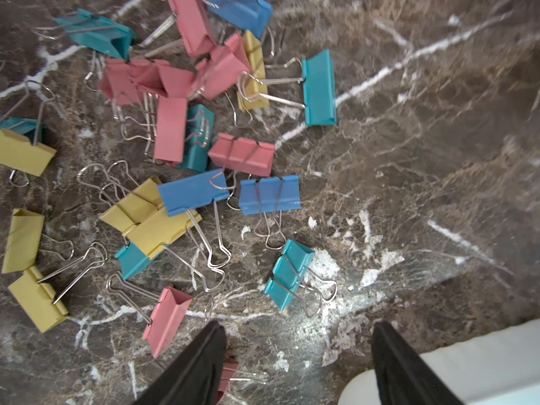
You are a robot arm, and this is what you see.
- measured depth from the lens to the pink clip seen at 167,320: 20 centimeters
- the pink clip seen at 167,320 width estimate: 3 centimeters
